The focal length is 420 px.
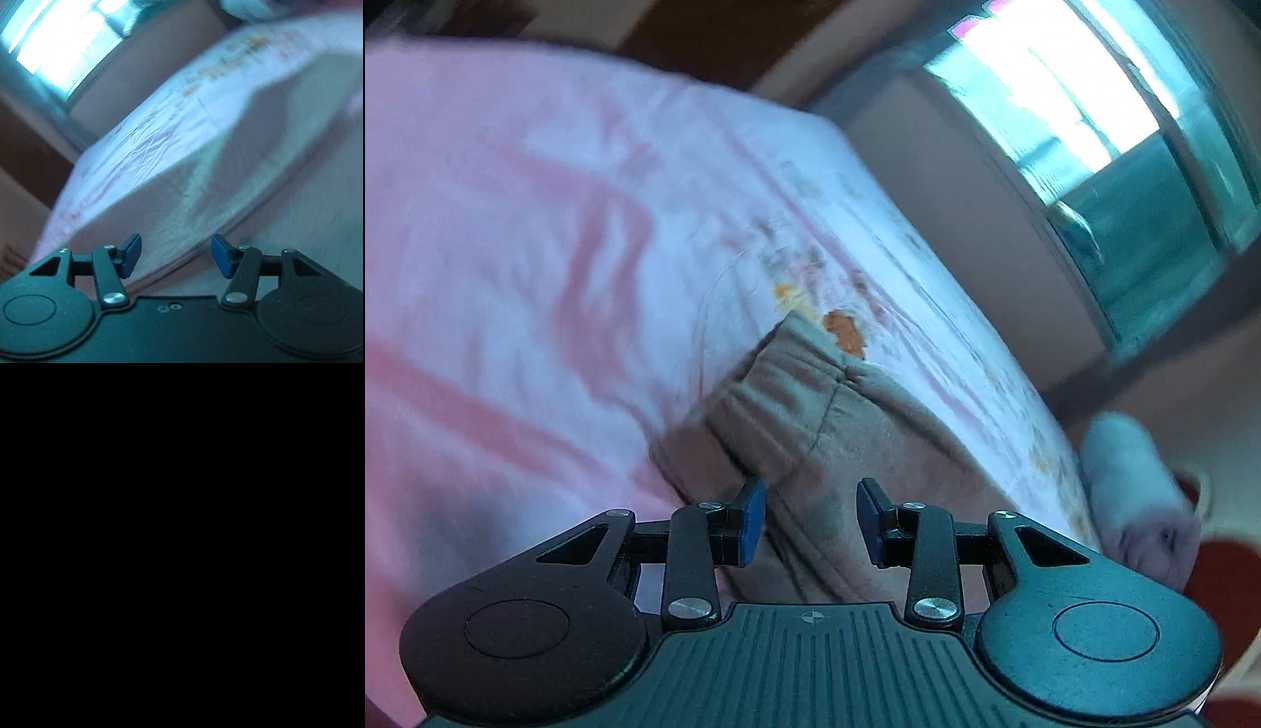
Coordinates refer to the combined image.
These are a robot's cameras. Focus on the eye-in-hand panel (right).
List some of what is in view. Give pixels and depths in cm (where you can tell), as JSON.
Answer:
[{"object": "tan pants", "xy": [841, 448]}, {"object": "rolled blanket", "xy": [1144, 499], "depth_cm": 87.1}]

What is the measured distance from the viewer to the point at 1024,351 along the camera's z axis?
1706mm

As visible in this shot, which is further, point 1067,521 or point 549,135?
point 1067,521

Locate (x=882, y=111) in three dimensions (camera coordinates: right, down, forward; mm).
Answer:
(263, -1085, 1354)

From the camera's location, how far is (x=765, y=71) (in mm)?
1343

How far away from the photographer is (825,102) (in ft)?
4.14

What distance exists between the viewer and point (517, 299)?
0.12 meters

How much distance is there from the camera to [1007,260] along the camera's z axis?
1.54 metres

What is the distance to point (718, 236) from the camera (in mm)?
256

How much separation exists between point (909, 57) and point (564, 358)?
1.65m

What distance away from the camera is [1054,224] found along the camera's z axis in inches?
59.01

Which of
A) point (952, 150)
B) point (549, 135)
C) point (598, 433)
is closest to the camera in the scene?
point (598, 433)

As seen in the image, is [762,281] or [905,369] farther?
[905,369]

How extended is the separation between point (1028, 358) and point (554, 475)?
6.337 feet

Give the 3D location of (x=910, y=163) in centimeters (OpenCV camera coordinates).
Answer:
(37.4, -88.3, 144.0)

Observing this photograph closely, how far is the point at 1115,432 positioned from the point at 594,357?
5.040 ft

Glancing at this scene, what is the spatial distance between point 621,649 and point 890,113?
174.4 cm

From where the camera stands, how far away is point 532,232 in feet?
0.45
